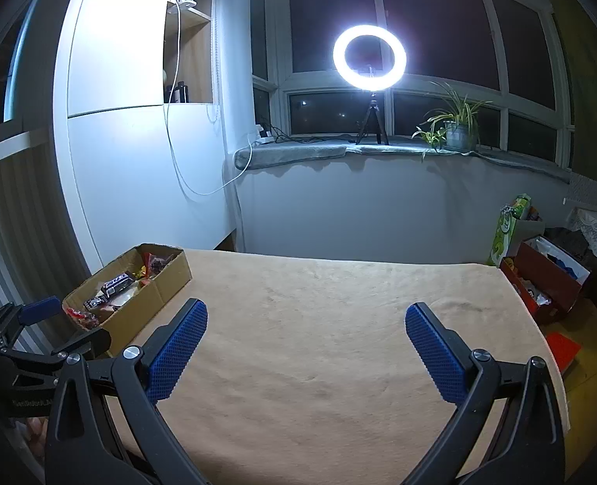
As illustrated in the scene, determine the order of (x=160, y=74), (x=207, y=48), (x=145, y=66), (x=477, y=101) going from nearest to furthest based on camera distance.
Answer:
(x=145, y=66) < (x=160, y=74) < (x=207, y=48) < (x=477, y=101)

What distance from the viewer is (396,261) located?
0.901 m

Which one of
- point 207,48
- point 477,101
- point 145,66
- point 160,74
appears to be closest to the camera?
point 145,66

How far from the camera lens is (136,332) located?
31.2 cm

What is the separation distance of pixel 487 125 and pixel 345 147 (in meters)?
1.305

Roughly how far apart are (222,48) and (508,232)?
4.423 feet

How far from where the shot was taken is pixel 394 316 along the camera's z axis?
1.105 feet

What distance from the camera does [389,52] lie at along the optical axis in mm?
638

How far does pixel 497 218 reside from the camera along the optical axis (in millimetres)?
726

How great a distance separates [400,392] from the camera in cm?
22.0

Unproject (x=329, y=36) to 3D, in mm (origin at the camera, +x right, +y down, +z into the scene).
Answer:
(192, -1354, 1142)

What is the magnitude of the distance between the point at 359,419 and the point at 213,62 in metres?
1.094

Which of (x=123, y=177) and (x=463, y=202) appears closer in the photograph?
(x=123, y=177)

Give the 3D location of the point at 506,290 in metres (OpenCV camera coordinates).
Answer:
(0.390, 0.096, 0.320)

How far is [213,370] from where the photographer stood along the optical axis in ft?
0.881

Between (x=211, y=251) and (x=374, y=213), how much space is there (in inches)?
22.97

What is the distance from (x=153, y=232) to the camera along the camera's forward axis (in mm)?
566

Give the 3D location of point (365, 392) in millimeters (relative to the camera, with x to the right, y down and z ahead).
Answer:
(75, 174, 230)

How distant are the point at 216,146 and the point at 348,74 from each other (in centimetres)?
56.0

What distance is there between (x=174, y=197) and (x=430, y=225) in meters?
0.887

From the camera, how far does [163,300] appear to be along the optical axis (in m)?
0.380

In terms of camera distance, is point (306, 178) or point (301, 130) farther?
point (301, 130)

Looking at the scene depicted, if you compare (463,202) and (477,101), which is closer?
(463,202)
